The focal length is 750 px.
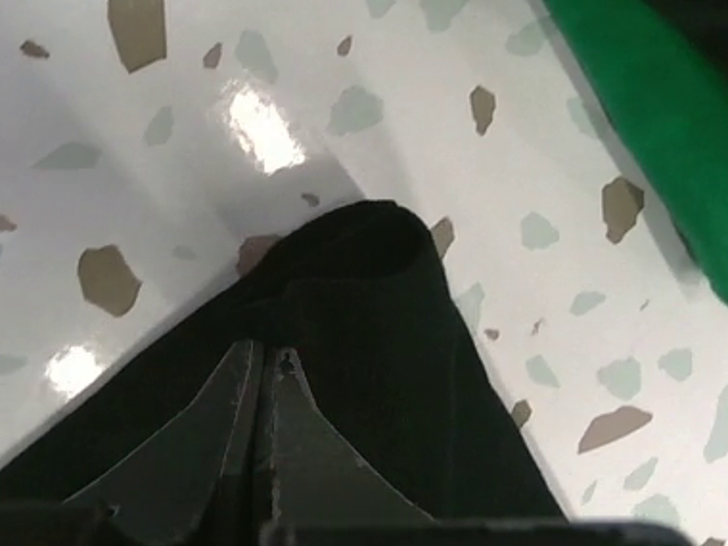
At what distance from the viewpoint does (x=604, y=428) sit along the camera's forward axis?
250 mm

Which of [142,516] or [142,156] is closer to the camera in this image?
[142,516]

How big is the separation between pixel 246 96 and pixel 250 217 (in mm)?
31

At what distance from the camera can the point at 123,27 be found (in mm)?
167

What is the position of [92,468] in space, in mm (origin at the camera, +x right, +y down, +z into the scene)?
(-71, 51, 193)

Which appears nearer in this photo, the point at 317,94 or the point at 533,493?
the point at 317,94

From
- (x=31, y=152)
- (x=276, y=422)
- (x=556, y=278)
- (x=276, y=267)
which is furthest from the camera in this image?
(x=556, y=278)

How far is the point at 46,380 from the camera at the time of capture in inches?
7.35

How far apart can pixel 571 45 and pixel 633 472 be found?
0.473 feet

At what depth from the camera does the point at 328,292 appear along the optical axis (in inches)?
7.63

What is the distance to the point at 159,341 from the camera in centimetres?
19.2

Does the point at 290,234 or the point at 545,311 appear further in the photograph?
the point at 545,311

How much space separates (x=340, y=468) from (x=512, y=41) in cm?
14.6

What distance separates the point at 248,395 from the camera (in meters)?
0.113

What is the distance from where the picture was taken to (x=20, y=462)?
0.190 m

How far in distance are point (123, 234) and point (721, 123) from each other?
15.5 centimetres

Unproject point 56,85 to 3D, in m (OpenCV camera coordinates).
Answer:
(-0.071, -0.044, 0.166)

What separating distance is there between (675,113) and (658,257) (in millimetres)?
54

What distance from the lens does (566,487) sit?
0.252m

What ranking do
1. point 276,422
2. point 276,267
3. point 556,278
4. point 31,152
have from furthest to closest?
point 556,278 > point 276,267 > point 31,152 > point 276,422

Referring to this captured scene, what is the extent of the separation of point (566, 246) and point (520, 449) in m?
0.066

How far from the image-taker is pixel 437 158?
203 millimetres

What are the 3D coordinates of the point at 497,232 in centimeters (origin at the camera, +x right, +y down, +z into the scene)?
(3.7, -1.2, 21.5)
